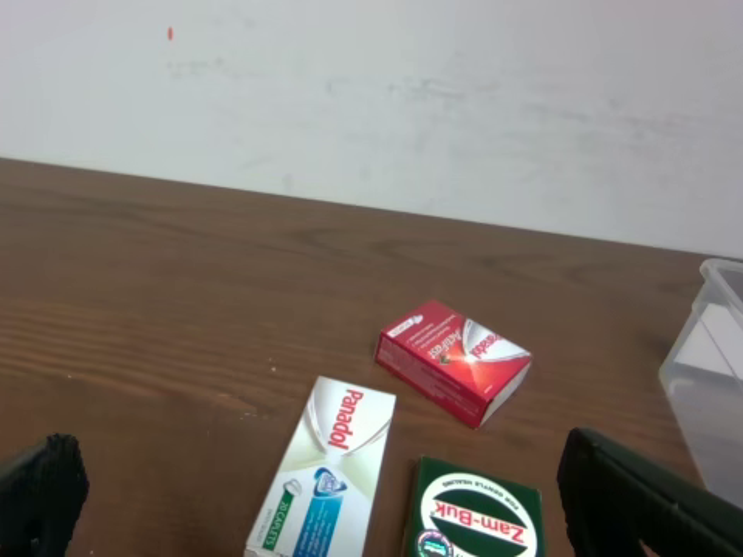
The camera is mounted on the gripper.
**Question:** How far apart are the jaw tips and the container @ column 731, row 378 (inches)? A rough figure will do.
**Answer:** 13

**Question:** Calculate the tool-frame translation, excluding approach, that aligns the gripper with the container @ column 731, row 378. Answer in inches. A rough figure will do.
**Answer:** right 10, down 4

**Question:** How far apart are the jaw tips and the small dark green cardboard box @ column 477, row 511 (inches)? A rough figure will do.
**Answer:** 8

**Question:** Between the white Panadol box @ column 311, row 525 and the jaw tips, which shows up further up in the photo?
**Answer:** the jaw tips

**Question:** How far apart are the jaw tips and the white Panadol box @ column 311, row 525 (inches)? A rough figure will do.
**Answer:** 6

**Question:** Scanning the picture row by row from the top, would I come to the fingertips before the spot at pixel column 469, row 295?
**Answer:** no

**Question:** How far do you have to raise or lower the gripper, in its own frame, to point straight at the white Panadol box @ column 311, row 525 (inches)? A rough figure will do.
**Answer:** down 5

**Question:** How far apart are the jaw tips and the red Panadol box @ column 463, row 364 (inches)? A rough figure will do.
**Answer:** 10

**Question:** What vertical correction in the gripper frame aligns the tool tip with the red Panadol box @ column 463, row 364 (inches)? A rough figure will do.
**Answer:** down 5

